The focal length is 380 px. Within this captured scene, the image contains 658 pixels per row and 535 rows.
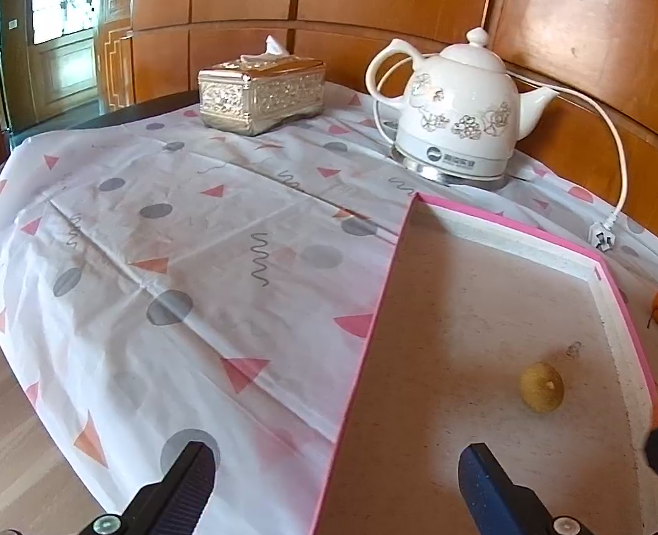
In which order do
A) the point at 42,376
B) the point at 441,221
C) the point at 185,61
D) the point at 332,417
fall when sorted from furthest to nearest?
the point at 185,61 → the point at 441,221 → the point at 42,376 → the point at 332,417

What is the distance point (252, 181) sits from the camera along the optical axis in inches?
15.11

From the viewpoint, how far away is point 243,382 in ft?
0.611

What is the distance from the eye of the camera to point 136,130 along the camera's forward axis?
1.745ft

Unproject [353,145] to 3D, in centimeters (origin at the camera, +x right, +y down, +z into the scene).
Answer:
(3.2, -16.4, 49.3)

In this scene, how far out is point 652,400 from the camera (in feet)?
0.544

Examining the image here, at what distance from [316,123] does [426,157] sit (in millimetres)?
203

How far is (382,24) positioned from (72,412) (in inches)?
26.38

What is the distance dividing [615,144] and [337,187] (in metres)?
0.391

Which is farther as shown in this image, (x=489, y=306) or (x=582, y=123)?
(x=582, y=123)

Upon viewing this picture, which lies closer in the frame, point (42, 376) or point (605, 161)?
point (42, 376)

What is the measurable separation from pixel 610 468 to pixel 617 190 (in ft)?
1.410

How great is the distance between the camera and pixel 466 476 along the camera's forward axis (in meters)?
0.097

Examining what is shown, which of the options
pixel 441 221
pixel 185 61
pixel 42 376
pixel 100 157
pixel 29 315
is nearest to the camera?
pixel 42 376

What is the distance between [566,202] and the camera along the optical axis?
44.8 cm

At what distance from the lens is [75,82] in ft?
9.758

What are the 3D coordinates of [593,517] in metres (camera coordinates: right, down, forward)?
(0.139, 0.120, 0.130)

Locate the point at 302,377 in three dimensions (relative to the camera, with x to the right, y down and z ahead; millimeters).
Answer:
(-14, 57, 194)

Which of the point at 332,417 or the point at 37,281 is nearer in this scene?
the point at 332,417

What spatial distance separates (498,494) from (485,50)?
1.528 feet

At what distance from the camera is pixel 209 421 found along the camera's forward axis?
0.166 meters

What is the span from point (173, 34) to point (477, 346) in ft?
3.651

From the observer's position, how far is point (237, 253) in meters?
0.280
